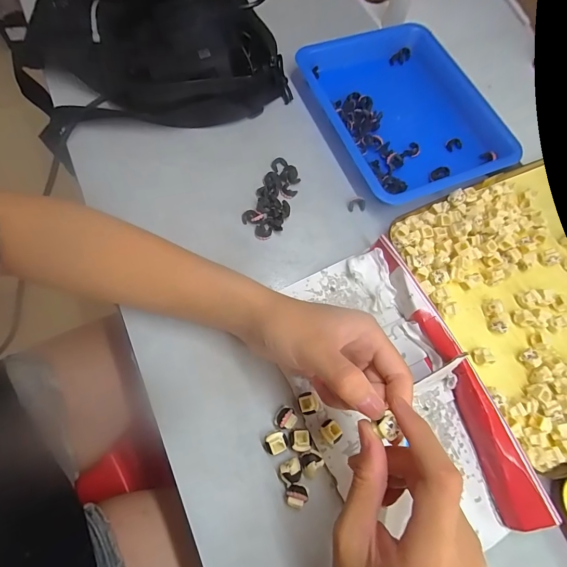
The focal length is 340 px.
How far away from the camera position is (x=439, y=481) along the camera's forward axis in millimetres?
153

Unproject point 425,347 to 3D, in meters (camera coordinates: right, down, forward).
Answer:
(0.118, 0.053, 0.280)

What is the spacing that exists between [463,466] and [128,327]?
0.29 meters

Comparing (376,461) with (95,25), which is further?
(95,25)

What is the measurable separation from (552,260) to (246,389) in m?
0.30

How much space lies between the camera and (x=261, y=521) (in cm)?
24.1

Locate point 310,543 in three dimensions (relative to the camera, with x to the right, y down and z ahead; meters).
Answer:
(0.019, 0.183, 0.238)

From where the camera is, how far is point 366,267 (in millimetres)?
305

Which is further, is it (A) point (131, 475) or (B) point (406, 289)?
(A) point (131, 475)

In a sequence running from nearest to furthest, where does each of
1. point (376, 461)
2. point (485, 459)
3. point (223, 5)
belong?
point (376, 461), point (485, 459), point (223, 5)

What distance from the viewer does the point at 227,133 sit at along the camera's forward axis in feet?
1.18

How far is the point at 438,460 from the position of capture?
0.16 meters

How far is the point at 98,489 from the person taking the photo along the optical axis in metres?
0.41

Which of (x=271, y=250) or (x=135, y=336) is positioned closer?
(x=135, y=336)

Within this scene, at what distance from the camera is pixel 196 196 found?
330mm

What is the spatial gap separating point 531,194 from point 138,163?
395 millimetres

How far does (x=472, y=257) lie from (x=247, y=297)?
21.9 cm

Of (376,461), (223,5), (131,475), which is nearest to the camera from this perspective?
(376,461)

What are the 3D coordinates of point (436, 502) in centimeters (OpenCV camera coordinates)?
(6.7, 9.7, 15.0)

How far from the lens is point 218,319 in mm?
248

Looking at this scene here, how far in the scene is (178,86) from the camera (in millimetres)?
314

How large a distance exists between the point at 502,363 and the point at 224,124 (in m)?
0.35

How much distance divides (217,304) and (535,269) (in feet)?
0.99
